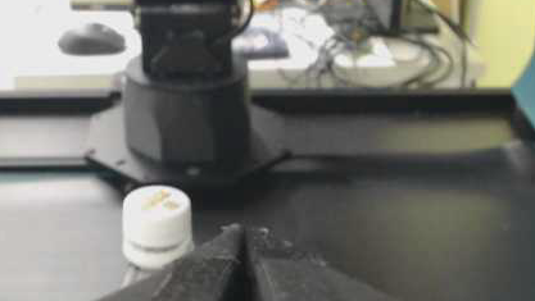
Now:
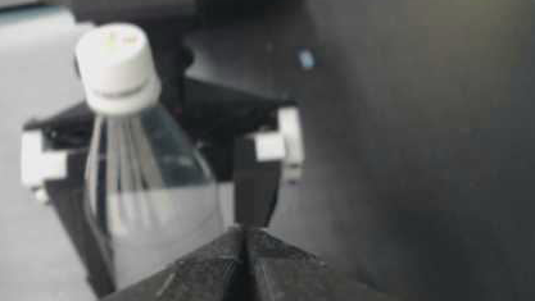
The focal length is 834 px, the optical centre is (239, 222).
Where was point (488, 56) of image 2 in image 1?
[458, 268]
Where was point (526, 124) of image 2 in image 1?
out of view
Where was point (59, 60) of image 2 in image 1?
[50, 221]
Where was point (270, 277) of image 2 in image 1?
on the gripper
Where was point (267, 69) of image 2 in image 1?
hidden
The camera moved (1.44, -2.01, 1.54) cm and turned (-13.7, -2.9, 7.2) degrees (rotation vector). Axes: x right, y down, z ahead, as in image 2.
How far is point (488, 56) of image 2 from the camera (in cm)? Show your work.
Same point in image 1: (458, 268)
Lens distortion: small
With the camera's turn undone = (458, 268) rotated by (13.7, 2.9, -7.2) degrees = (500, 35)
Shift in y = 35 - 56 = -21 px
Pixels from centre = 35 - 222 = -187 px
Depth = (focal length * move down - pixels from centre * move ahead) / shift = (834 * (-2.01) - (-187) * 1.54) / (-21) = (-1676.34 - (-287.98)) / (-21) = -1388.36 / (-21) = 66.1 cm
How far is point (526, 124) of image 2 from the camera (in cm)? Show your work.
Same point in image 1: out of view, so can't triangulate
Depth: about 60.3 cm
